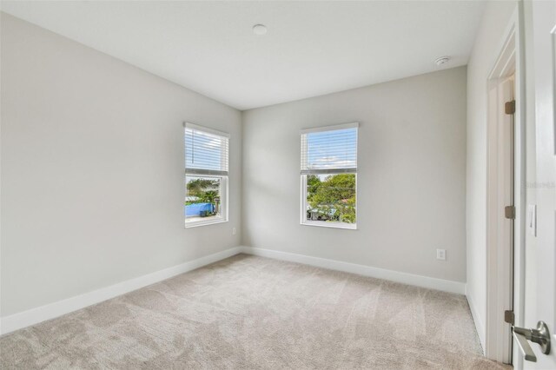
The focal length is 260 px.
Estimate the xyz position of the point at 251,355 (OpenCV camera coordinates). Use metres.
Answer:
(-0.20, 1.27, 1.93)

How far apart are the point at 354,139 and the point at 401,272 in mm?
1884

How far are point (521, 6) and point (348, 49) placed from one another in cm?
165

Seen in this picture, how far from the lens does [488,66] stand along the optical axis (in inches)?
74.5

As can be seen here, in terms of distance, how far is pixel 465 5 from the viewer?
2025 mm

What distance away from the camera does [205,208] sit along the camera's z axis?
4160mm

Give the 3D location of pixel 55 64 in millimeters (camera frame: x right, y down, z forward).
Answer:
(-2085, -1126, 2432)

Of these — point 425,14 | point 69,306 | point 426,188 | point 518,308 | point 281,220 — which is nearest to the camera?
point 518,308

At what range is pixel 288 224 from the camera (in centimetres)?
425

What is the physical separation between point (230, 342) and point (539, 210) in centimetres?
212

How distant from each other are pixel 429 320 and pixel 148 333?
8.21 feet

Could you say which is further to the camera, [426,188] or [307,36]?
[426,188]

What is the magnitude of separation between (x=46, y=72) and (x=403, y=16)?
319 cm

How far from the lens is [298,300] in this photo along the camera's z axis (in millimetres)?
2826

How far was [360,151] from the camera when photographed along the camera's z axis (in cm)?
363

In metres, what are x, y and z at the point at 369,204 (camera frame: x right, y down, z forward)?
(1.26, 0.27, 3.57)

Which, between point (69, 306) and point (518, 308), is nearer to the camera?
point (518, 308)

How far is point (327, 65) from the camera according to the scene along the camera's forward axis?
3.02m

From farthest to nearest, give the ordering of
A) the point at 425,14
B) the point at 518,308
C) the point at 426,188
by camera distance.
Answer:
the point at 426,188, the point at 425,14, the point at 518,308

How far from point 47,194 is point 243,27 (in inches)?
92.4

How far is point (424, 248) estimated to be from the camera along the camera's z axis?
3.22 metres

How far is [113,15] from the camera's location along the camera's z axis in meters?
2.17

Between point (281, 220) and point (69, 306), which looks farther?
point (281, 220)
